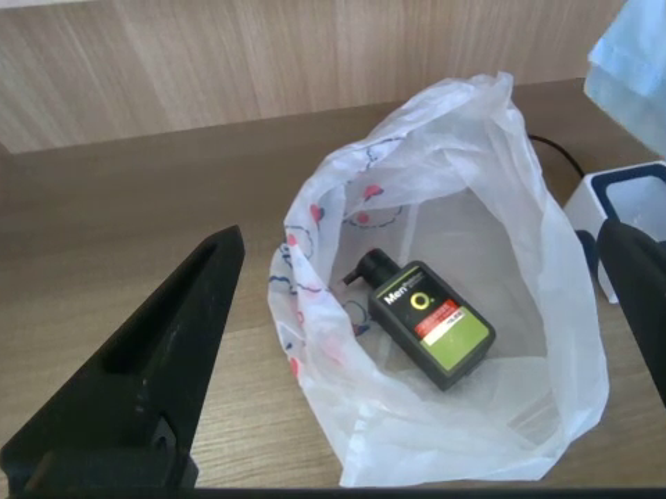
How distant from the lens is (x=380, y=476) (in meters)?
0.26

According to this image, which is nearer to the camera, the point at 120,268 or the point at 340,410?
the point at 340,410

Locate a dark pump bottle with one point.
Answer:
[434, 322]

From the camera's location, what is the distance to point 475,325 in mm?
356

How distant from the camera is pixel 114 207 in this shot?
489mm

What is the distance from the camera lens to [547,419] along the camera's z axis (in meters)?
0.34

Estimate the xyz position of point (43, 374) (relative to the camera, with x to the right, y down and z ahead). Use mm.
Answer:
(-233, 102, 397)

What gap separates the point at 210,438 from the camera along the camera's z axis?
36.2 centimetres

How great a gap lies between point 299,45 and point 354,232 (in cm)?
19.6

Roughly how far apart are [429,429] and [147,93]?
425 mm

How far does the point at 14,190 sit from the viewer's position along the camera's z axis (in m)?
0.51

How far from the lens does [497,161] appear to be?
39.9 centimetres

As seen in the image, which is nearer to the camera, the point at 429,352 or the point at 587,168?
the point at 429,352

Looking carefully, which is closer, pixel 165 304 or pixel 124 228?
pixel 165 304

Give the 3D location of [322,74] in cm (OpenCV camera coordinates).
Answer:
(-1.0, -18.7, 50.0)

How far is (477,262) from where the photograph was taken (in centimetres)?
42.3

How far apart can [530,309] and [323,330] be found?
0.19 metres

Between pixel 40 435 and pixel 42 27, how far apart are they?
46.4 centimetres
